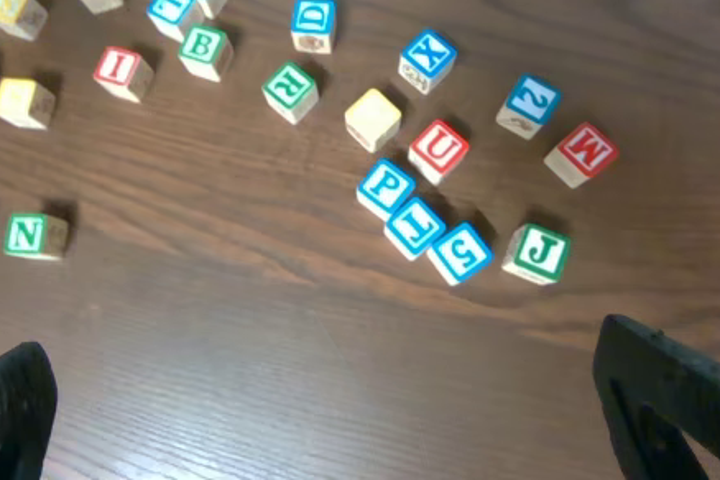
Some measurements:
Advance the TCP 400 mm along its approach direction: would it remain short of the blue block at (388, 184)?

No.

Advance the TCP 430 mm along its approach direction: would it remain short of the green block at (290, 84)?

No.

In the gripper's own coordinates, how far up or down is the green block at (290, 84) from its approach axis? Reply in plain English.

The up/down move of the end effector in its own frame that lines it up with the green block at (290, 84) is 28 mm down.

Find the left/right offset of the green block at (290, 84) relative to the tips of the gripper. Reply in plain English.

16 mm to the left to line up with the green block at (290, 84).

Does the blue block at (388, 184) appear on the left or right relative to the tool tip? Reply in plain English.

Right, judging by the image.

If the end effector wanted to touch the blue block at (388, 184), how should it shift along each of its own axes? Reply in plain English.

The hand-frame displacement from the fingertips to the blue block at (388, 184) is 53 mm to the right, 84 mm down and 263 mm forward.

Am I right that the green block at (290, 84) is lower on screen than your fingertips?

No.

